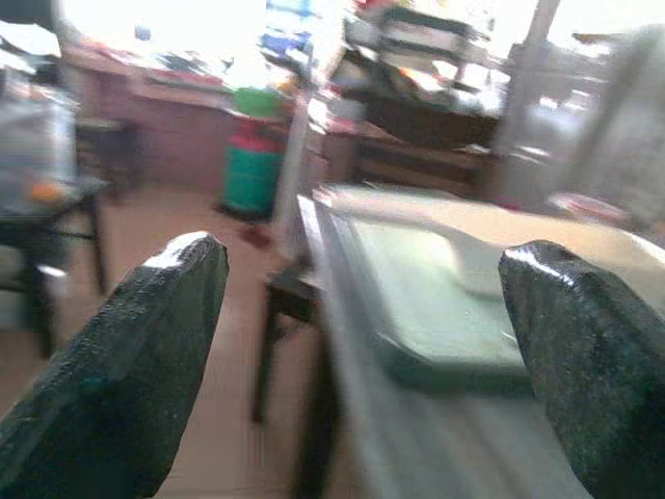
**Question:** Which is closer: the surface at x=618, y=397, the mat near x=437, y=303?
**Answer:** Going with the surface at x=618, y=397.

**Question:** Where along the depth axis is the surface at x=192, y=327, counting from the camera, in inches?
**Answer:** Estimated at 3.1 inches.

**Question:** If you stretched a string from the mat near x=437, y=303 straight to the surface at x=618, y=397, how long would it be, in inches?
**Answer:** Close to 10.0 inches.

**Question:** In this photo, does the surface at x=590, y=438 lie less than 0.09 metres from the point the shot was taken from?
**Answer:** yes

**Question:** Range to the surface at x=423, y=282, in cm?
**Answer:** About 33.7 centimetres.

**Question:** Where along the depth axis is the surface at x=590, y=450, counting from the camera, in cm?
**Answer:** Depth: 6.8 centimetres.

